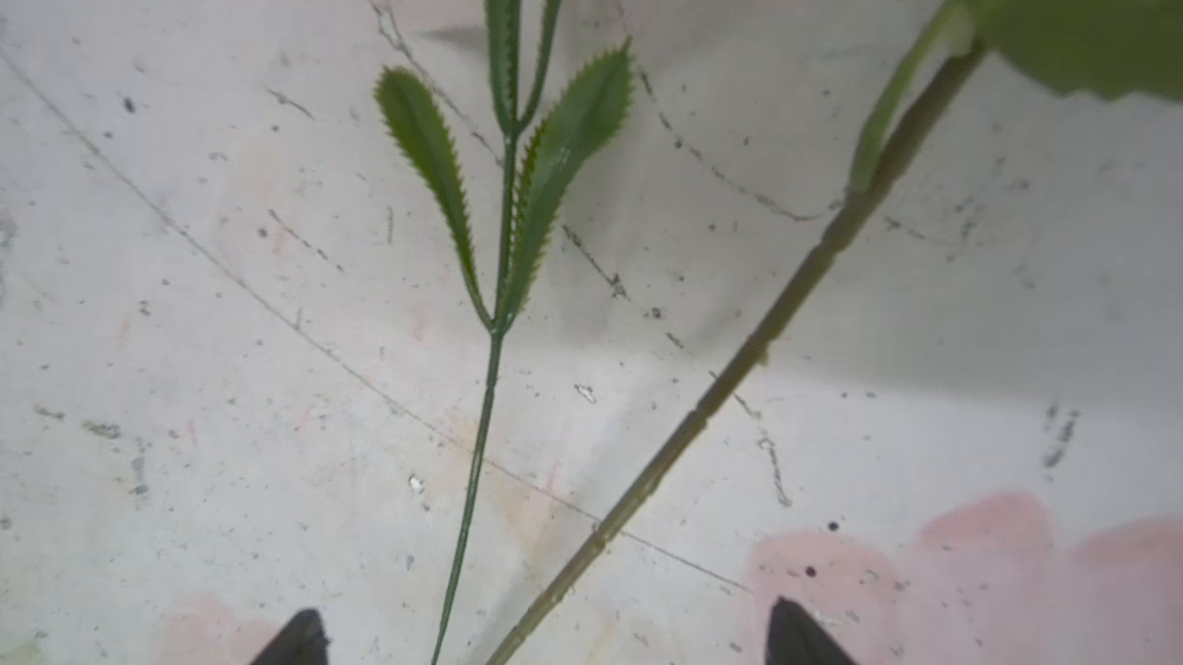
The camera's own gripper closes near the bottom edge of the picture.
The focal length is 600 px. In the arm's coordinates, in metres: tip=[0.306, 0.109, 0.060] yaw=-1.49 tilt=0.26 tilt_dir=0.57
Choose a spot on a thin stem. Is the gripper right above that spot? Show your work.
Thin stem: at (675, 444)
Where the gripper would land: (571, 469)
Gap right in the image ≈ 0.025 m
Gap up in the image ≈ 0.009 m
Image right, in the arm's axes = (cos(yaw), sin(yaw)) = (cos(-1.49), sin(-1.49)) = (0.081, -0.997)
Image up, in the arm's axes = (-sin(yaw), cos(yaw)) = (0.997, 0.081)
Move = gap right × image right + gap up × image up = 0.025 × (0.081, -0.997) + 0.009 × (0.997, 0.081) = (0.011, -0.024) m
Target = tip + move = (0.306, 0.109) + (0.011, -0.024) = (0.317, 0.085) m
Length of the move = √(0.011² + (-0.024)²) = 0.026 m
Lined up (within 0.02 m)? 0.026 ≥ 0.02, so no
